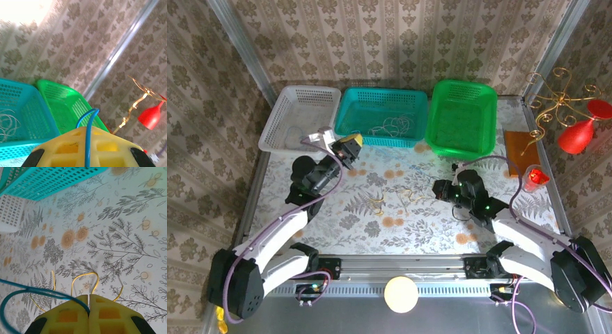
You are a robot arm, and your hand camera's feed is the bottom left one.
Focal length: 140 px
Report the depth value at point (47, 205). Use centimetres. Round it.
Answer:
39 centimetres.
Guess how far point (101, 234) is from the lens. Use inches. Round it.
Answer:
9 inches.
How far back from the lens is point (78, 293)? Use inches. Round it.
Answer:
9 inches.
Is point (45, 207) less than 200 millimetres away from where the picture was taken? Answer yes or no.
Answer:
No.
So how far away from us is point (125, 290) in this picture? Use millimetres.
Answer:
179 millimetres.
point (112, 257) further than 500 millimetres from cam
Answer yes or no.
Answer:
No.
